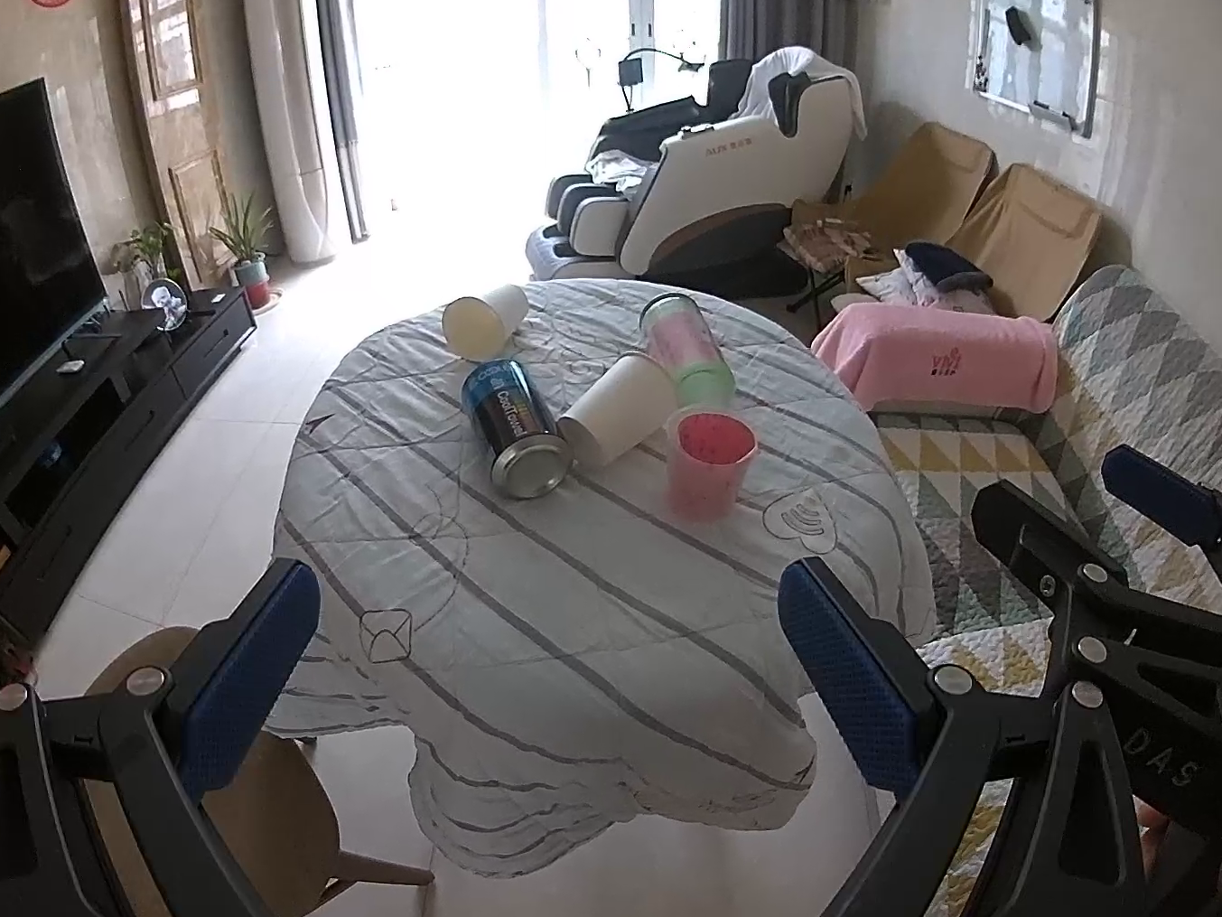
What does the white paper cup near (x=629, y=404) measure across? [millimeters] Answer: About 59 millimeters, judging by the image.
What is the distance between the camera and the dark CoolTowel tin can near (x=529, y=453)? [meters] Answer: It's about 0.400 meters away.
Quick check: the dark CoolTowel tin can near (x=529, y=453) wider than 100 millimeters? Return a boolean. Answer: false
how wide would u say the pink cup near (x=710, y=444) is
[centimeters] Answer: My estimate is 5.6 centimeters.
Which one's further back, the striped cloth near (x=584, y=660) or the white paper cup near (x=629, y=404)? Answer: I think the white paper cup.
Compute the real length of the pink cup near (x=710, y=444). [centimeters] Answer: Approximately 8.3 centimeters.
